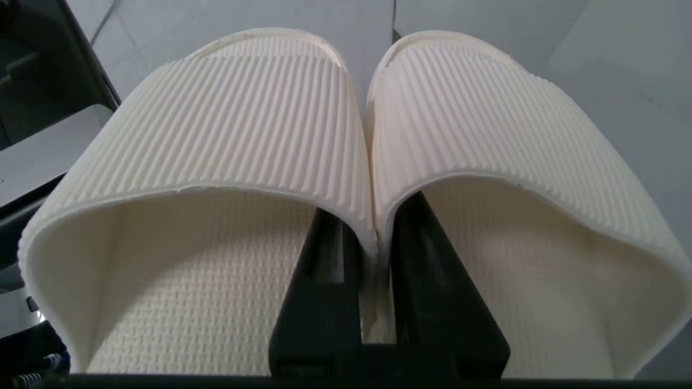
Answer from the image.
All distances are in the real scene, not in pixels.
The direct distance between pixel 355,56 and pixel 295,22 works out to 15.2 cm.
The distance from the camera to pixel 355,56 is 65.7 cm.
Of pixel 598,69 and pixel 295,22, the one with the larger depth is pixel 295,22.
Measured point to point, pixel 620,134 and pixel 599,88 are 6.1 cm apart.
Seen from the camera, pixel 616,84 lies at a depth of 41.2 cm.
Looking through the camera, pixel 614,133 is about 40.1 cm away.
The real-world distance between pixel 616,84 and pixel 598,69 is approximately 2.7 cm.
